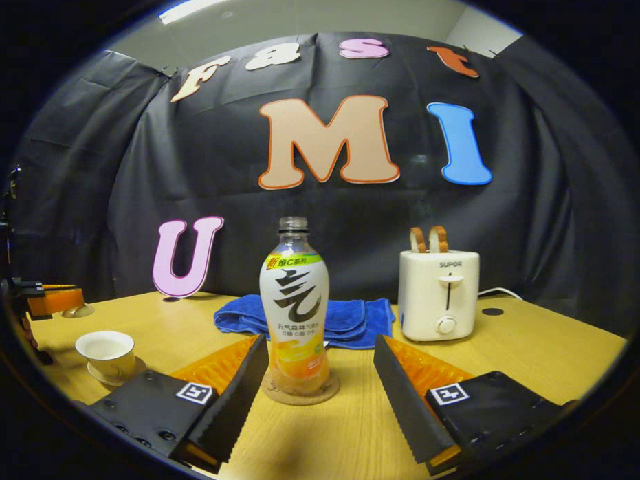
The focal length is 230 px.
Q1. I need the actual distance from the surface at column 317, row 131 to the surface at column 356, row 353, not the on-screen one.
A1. 628 millimetres

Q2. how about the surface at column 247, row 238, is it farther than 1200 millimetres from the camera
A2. nope

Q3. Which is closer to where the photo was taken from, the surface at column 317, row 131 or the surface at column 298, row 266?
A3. the surface at column 298, row 266

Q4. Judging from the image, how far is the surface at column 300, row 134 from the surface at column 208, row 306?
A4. 627 millimetres

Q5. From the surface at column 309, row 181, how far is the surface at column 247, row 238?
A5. 284 millimetres

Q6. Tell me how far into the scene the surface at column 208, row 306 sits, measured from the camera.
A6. 565 millimetres

